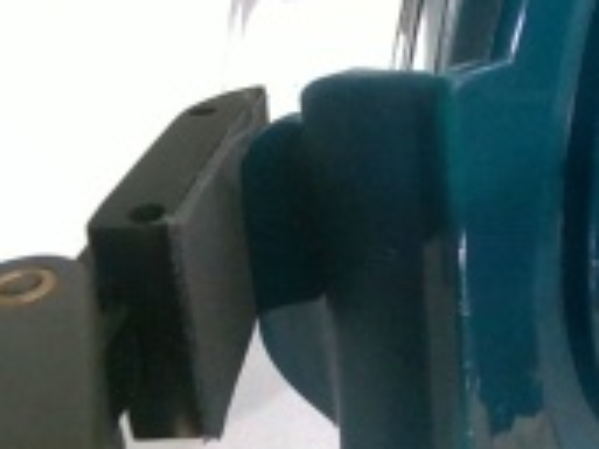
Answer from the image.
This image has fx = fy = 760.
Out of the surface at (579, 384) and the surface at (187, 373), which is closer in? surface at (187, 373)
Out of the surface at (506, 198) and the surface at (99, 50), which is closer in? surface at (506, 198)
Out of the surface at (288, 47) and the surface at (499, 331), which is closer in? surface at (499, 331)
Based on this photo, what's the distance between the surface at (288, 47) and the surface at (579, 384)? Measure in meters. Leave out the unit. 0.07
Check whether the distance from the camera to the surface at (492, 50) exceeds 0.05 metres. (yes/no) yes
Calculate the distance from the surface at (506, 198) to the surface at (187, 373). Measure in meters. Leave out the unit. 0.04
